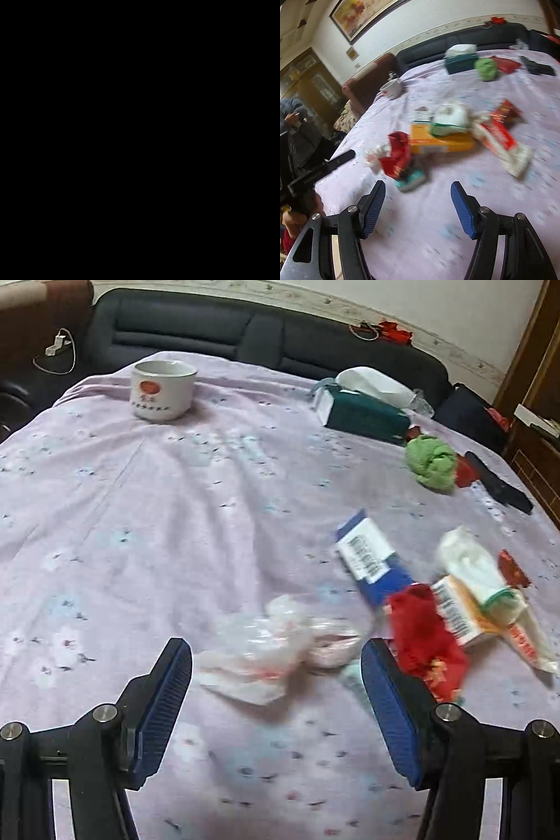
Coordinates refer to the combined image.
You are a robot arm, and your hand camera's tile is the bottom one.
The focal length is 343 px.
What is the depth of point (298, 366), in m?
1.342
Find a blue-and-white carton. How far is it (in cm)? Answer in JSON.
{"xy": [369, 558], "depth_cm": 24.9}
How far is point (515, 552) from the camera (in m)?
0.396
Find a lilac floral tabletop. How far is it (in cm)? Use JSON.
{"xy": [85, 541], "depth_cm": 22.8}
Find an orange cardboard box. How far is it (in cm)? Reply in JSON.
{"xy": [461, 611], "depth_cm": 19.1}
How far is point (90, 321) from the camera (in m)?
1.215
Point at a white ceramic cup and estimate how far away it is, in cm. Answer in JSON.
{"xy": [163, 389], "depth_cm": 35.5}
